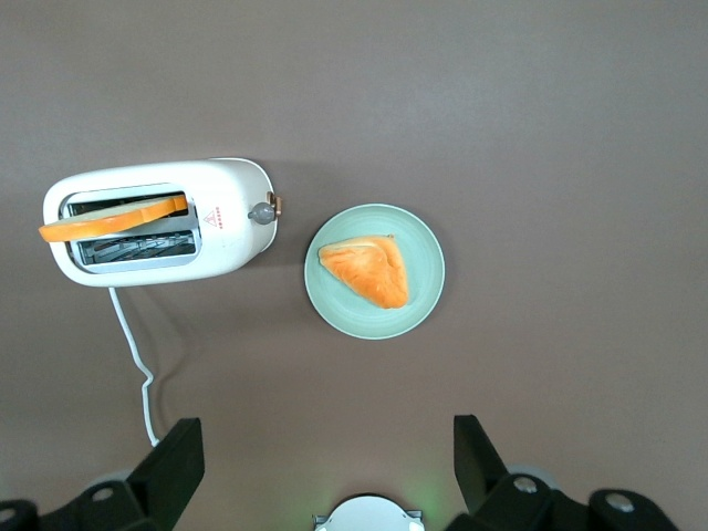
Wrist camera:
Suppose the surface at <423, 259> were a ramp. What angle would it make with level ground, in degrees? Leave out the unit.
13
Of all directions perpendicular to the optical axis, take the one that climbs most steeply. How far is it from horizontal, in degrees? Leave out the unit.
13
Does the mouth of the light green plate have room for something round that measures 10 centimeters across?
Yes.
